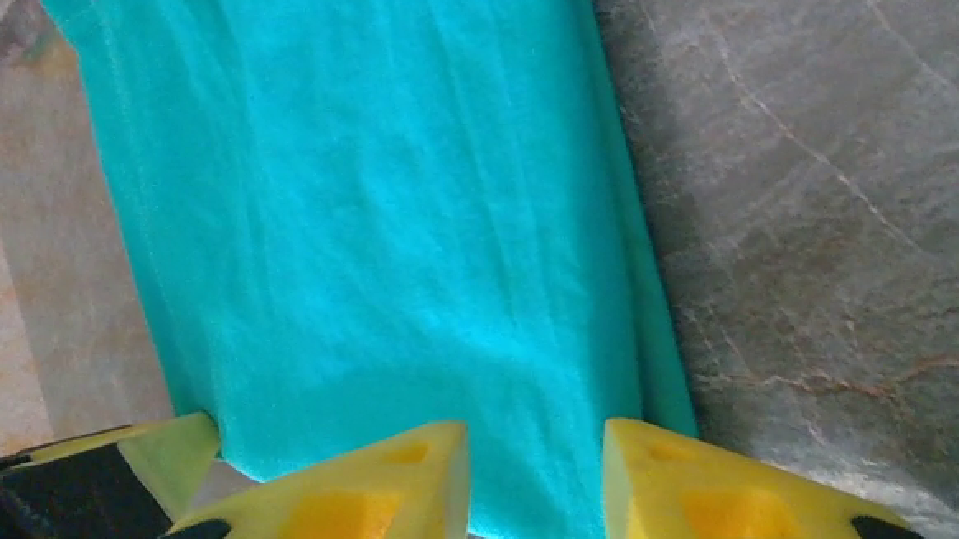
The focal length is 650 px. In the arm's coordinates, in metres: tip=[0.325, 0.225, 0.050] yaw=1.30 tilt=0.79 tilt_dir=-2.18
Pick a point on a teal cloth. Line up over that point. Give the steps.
Teal cloth: pixel (327, 18)
Where the gripper would land: (633, 389)
Error right in the image ~ -0.083 m
Error up in the image ~ 0.065 m
Image right, in the arm's axes = (cos(yaw), sin(yaw)) = (cos(1.30), sin(1.30)) = (0.267, 0.964)
Image up, in the arm's axes = (-sin(yaw), cos(yaw)) = (-0.964, 0.267)
Move = error right * image right + error up * image up = -0.083 * (0.267, 0.964) + 0.065 * (-0.964, 0.267) = (-0.085, -0.063) m
New position = tip + move = (0.325, 0.225) + (-0.085, -0.063) = (0.240, 0.162) m
Distance to move = sqrt((-0.085)**2 + (-0.063)**2) = 0.106 m
Already lined up (within 0.02 m)? 0.106 >= 0.02, so no
